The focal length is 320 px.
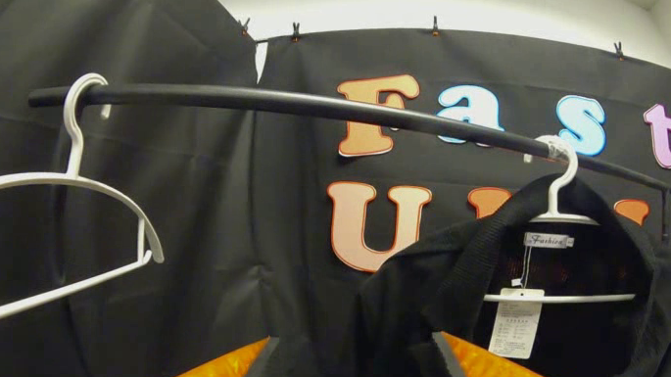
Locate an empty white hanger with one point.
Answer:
(24, 233)

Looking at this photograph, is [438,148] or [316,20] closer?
[438,148]

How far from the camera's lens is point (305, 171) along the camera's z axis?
3.876ft

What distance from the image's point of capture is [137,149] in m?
0.665

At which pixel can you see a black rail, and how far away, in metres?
(279, 104), 0.236 metres

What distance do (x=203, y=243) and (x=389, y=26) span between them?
4.100 feet

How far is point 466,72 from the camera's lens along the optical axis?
3.454 feet

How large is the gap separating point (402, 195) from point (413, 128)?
0.778 m

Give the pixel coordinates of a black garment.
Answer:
(417, 351)

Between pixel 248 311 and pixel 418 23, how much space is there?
1.523 metres

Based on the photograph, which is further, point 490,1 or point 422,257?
point 490,1

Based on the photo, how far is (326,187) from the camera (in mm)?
1137

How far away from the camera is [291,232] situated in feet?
3.856

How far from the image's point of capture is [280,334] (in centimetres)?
108.9

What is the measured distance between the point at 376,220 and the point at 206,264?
0.588 m

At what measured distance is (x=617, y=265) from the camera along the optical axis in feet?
0.730

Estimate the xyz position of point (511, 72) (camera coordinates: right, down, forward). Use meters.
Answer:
(0.663, -0.513, 0.988)

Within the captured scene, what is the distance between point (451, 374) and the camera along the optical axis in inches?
3.61

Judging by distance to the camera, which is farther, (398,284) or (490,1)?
(490,1)

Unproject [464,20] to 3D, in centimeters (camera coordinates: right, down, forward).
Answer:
(55.6, -86.4, 112.4)
